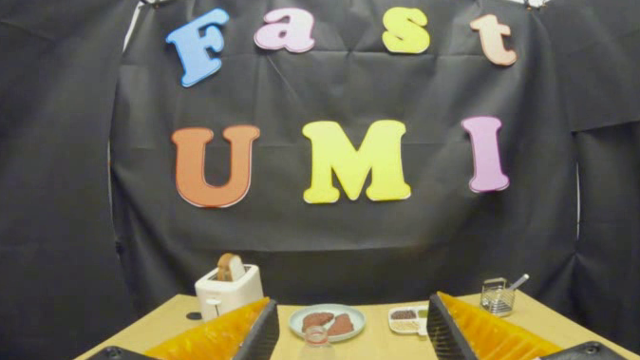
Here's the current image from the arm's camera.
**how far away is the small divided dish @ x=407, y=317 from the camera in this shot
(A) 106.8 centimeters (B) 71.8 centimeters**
(B) 71.8 centimeters

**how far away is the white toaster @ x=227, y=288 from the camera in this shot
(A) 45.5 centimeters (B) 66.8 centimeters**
(B) 66.8 centimeters

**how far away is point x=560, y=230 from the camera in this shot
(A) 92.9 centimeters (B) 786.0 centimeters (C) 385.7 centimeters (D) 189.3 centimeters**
(A) 92.9 centimeters

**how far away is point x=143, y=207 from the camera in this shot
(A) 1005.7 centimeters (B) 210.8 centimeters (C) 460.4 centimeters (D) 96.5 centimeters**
(D) 96.5 centimeters

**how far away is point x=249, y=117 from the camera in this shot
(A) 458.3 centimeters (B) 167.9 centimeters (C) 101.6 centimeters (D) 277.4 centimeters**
(C) 101.6 centimeters

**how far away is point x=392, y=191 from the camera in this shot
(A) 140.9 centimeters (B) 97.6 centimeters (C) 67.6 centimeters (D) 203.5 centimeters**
(B) 97.6 centimeters

